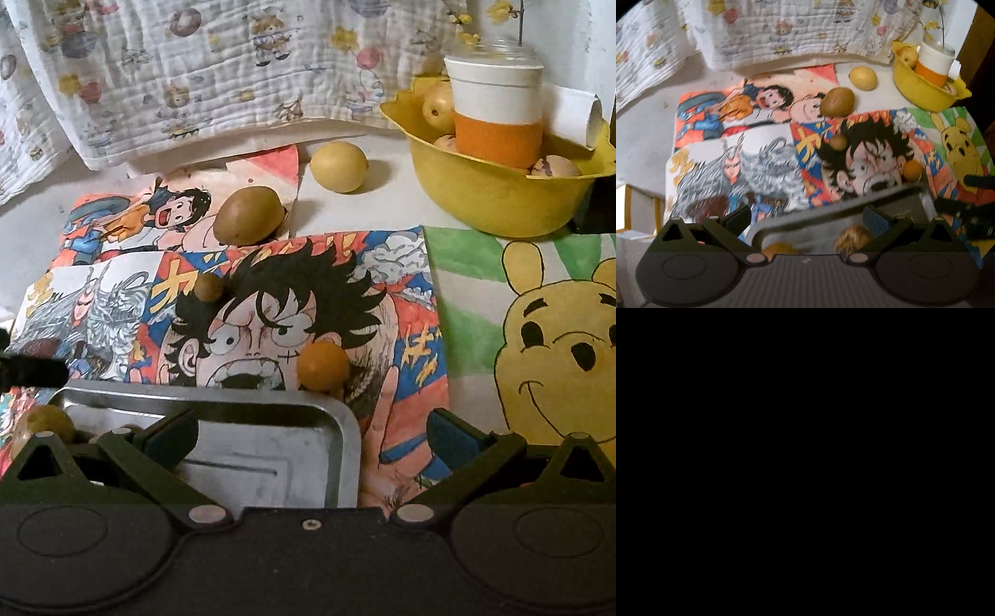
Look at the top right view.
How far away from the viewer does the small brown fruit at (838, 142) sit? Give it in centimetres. Approximately 27.7 centimetres.
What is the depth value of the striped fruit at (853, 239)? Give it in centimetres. Roughly 18.9 centimetres from the viewpoint.
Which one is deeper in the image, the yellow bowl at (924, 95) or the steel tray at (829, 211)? The yellow bowl.
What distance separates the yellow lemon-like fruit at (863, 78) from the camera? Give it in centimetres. Somewhere near 33.1 centimetres.
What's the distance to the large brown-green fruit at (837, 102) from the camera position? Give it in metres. That's 0.288 metres.
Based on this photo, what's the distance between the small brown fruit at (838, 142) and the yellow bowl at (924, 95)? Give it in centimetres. My estimate is 22.4 centimetres.
